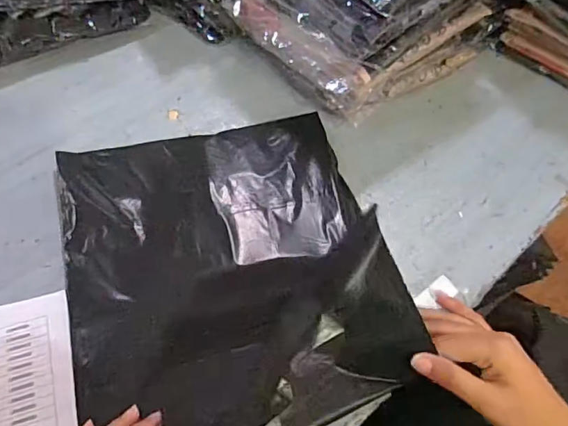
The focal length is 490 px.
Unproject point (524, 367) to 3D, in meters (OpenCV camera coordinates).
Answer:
(0.173, 0.111, 0.372)

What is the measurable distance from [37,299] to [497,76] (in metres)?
0.580

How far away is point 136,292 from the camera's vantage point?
0.411 m

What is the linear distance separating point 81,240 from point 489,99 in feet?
1.618

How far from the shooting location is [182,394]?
1.198 feet

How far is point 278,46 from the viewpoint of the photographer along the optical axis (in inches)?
20.24

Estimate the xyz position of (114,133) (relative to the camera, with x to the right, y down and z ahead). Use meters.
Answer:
(-0.179, -0.084, 0.510)

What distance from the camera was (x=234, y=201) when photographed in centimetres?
45.5

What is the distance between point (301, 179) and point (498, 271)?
20.0 cm

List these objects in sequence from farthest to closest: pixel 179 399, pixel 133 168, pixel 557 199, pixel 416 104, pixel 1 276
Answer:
1. pixel 416 104
2. pixel 557 199
3. pixel 133 168
4. pixel 1 276
5. pixel 179 399

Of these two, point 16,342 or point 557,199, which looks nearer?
point 16,342

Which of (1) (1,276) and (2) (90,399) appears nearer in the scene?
(2) (90,399)

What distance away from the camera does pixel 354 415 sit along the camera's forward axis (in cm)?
38.2

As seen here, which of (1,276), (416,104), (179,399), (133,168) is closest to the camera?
(179,399)

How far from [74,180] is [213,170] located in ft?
0.429

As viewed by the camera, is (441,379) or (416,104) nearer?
(441,379)

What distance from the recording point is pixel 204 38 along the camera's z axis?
0.612 m

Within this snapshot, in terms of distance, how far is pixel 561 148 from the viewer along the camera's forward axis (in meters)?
0.569

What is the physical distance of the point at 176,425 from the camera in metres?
0.352

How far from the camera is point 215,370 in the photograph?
1.227ft

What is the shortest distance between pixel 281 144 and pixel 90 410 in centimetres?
29.0

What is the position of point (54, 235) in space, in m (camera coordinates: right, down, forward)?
(-0.207, 0.020, 0.436)

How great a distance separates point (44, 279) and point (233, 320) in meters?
0.167
